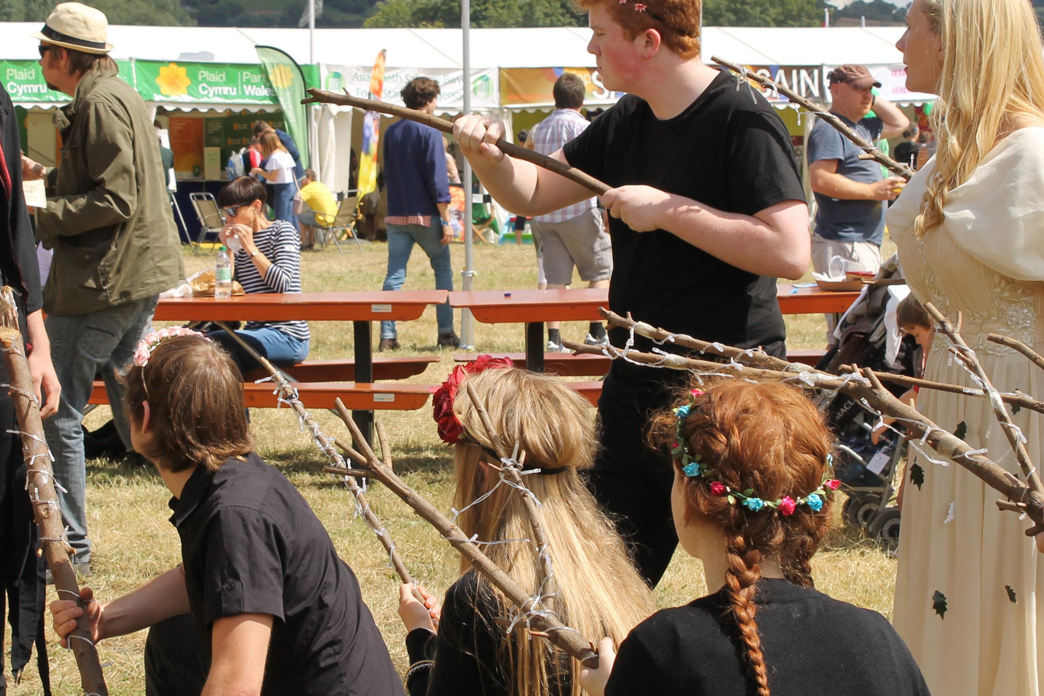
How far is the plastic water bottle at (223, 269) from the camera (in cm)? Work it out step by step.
Edge pixels: (223, 246), (223, 298)
Real span ≈ 27.7 cm
Apparent span = 298 - 246 = 52 px
Focal length ≈ 1260 px
Distance from the camera = focal length × real span / apparent span = 1260 × 27.7 / 52 = 671.2 cm
